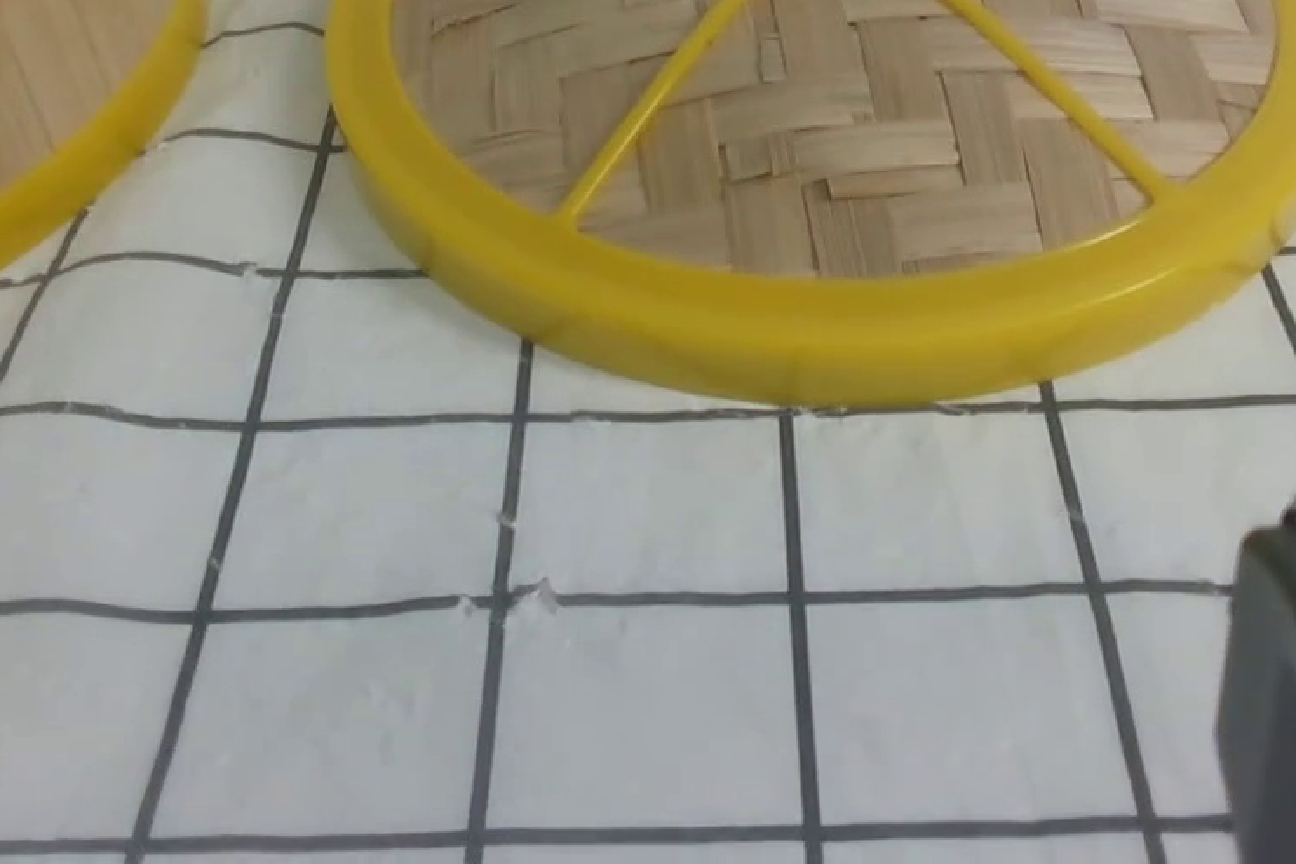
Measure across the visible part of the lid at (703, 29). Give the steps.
Real size ~ 18.8 cm
Edge pixels: (392, 29), (1277, 29)
Apparent size = 1277 - 392 = 885 px
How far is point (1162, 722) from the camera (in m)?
0.239
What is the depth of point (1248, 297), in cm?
30.3
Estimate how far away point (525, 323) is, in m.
0.296
